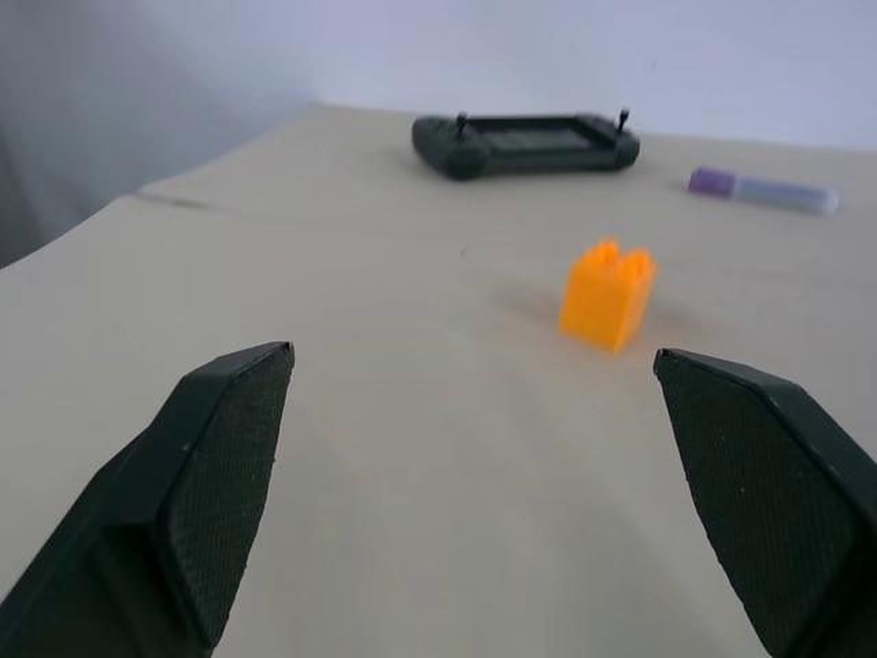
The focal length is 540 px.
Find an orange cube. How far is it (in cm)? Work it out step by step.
Location: (607, 291)
Edges: (565, 284), (646, 306)
Size in pixels = sqrt((646 - 565)^2 + (306 - 284)^2) = 84 px
Physical size ≈ 4.2 cm
Distance = focal length * physical size / size in pixels = 540 * 4.2 / 84 = 27.0 cm
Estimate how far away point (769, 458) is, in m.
0.07
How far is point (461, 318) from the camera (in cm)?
26.8
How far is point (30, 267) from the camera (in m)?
0.29
